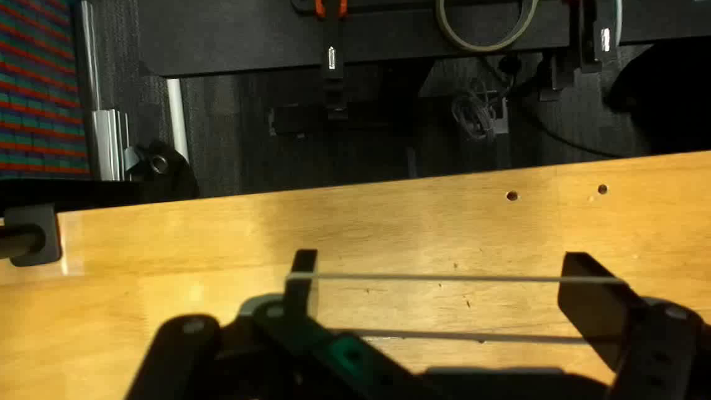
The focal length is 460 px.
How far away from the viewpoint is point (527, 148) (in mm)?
1156

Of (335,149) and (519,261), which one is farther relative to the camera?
(335,149)

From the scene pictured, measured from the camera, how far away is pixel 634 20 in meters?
0.435

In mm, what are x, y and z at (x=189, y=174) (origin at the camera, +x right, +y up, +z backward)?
(-418, 64, -1153)

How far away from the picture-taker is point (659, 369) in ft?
0.286

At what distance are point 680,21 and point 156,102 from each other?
1097 millimetres

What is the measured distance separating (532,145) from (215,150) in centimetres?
81.2

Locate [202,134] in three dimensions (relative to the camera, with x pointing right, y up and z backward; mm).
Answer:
(-397, 170, -1183)

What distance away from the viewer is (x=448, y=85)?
3.792 feet

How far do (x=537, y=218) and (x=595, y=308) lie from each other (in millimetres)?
287

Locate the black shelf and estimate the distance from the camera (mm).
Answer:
[235,28], 449 mm

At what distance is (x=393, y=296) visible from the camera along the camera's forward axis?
41.4 centimetres

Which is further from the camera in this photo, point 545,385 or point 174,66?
point 174,66

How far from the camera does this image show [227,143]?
118.1cm

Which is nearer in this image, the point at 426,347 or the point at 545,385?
the point at 545,385

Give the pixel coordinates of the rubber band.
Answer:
[440,279]

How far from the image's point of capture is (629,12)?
1.425ft

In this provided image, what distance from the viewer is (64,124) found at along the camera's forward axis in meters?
0.999

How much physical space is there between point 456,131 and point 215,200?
854 mm
